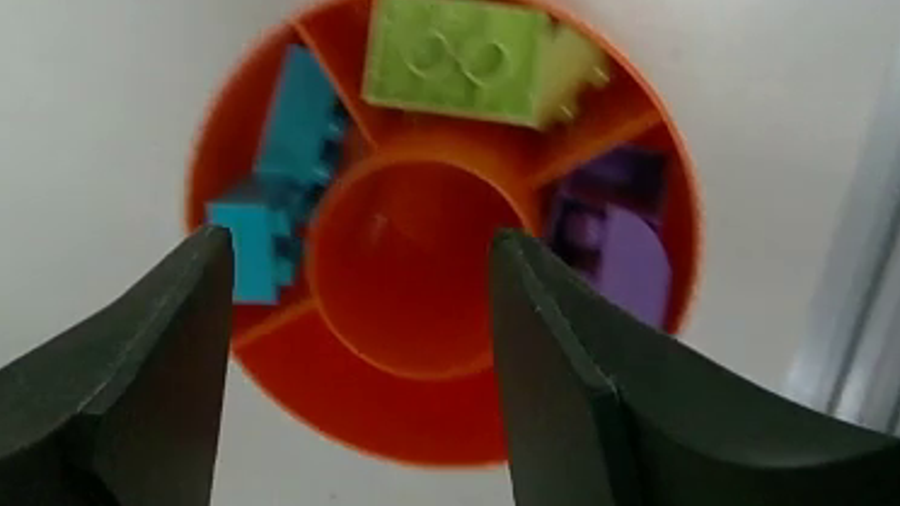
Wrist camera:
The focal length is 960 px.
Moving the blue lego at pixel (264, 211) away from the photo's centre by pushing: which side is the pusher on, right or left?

Right

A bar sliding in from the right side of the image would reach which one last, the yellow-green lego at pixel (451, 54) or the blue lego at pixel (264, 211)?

The blue lego

